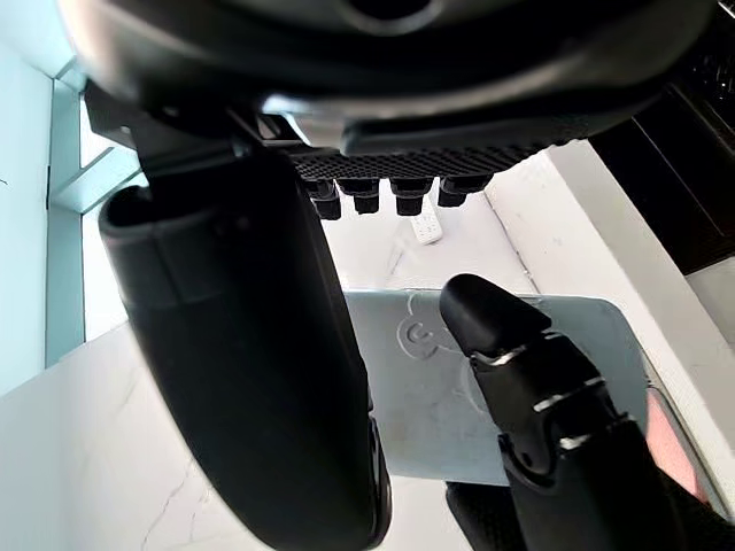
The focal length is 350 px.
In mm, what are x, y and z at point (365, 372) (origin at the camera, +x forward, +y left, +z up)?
(76, 2, -20)

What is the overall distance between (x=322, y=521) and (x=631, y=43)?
0.091 m

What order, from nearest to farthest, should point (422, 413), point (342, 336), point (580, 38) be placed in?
point (580, 38) → point (342, 336) → point (422, 413)

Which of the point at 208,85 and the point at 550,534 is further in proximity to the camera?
the point at 550,534

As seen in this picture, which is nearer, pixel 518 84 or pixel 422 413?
pixel 518 84

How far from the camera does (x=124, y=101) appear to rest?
4.7 centimetres

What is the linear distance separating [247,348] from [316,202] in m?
0.069

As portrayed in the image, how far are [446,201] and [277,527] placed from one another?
100 millimetres

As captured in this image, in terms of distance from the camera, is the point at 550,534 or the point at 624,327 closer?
the point at 550,534

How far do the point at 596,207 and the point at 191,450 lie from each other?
0.395m

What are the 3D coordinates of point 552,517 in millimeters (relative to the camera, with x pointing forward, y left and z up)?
(72, -37, -49)

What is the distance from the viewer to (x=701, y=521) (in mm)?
73

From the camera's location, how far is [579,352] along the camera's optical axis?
0.080m

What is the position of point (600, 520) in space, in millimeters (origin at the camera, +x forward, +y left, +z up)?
(63, -41, -44)

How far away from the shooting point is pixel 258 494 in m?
0.061

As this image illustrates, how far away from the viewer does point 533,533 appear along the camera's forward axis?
7.7 cm

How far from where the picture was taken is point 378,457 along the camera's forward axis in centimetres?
8.0

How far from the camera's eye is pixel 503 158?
0.075m

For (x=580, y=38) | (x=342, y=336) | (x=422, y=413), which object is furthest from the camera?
(x=422, y=413)

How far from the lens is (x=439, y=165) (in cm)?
8.2

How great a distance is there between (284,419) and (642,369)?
0.350ft

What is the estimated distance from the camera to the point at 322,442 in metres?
0.061

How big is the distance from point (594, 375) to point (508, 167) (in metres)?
0.050
